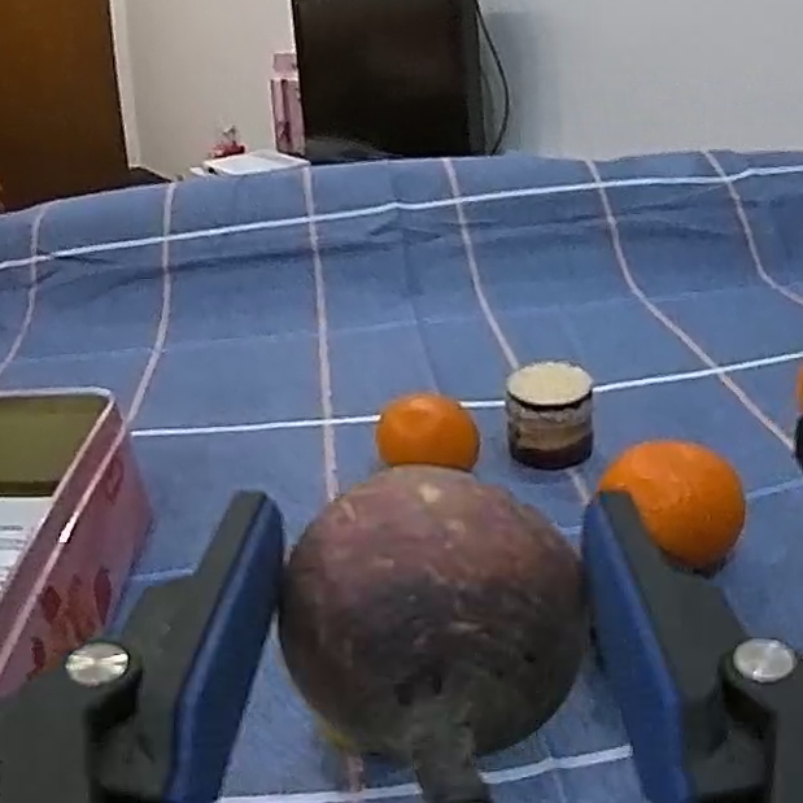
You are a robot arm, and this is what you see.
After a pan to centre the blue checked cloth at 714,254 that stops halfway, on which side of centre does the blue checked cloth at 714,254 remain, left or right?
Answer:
right
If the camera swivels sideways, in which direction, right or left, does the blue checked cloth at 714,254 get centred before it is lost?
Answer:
right
